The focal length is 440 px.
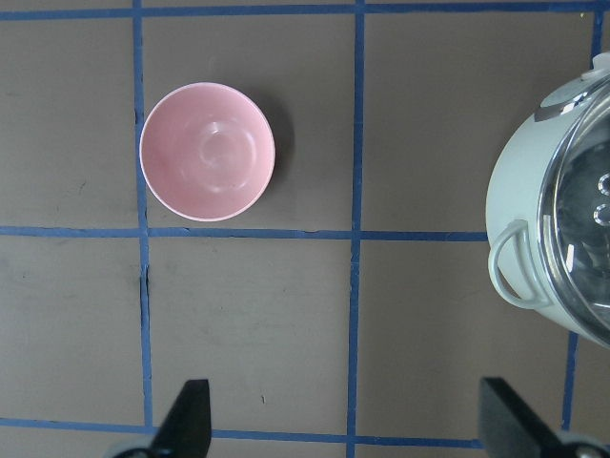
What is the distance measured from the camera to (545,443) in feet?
0.359

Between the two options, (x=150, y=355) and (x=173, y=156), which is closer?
(x=173, y=156)

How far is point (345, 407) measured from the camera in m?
0.504

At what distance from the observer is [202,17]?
469mm

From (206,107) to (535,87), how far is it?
33.9 cm

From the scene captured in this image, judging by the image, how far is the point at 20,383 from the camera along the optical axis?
20.75 inches

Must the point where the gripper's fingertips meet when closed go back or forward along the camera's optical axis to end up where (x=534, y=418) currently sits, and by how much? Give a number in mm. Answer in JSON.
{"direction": "back", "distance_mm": 43}

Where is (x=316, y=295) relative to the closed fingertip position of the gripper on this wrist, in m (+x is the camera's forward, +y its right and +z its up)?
(0.332, -0.003, -0.016)

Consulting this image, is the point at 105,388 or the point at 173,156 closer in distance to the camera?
the point at 173,156

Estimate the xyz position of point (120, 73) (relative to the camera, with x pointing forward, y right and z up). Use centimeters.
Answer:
(48.1, -20.6, 16.8)

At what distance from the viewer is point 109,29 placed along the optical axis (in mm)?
477

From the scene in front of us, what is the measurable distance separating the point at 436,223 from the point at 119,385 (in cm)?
40.9

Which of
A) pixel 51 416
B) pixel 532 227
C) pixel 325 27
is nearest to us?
pixel 532 227

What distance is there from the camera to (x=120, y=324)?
1.677ft

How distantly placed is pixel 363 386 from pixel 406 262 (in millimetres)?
150

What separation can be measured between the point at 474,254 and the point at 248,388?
29.6 centimetres

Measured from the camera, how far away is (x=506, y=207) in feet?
1.303

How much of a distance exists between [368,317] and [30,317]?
395 mm

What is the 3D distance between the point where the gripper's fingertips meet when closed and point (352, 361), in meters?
0.351

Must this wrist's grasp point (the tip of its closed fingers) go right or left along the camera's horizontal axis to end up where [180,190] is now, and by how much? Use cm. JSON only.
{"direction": "left", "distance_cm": 14.6}

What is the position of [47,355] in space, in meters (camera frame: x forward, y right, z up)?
(0.521, -0.311, -0.151)

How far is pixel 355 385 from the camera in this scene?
500 millimetres

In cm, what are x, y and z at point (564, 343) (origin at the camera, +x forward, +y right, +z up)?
(48.0, 27.9, -12.5)

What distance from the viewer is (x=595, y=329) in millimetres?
337

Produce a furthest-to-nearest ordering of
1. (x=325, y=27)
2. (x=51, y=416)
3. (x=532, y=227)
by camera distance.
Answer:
(x=51, y=416) → (x=325, y=27) → (x=532, y=227)

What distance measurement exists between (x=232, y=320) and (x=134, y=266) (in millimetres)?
126
